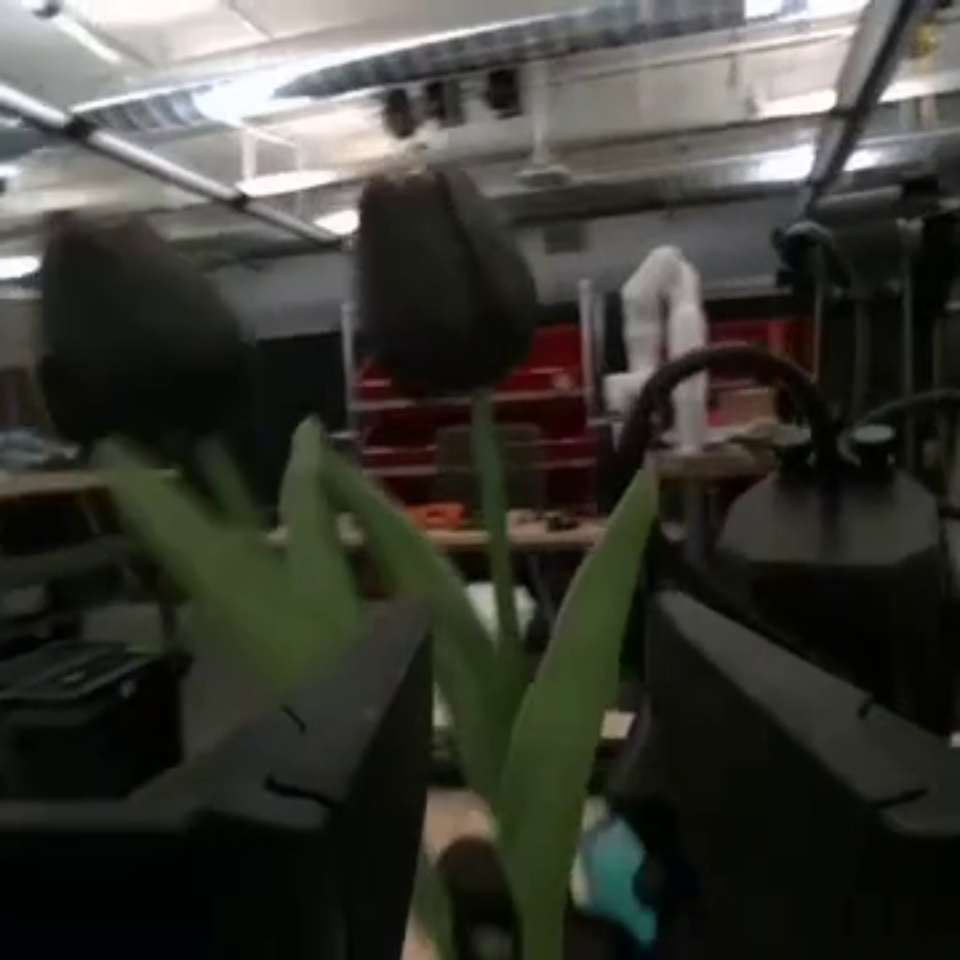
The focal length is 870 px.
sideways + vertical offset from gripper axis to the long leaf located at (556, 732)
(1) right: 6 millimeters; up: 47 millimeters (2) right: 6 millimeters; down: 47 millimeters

2

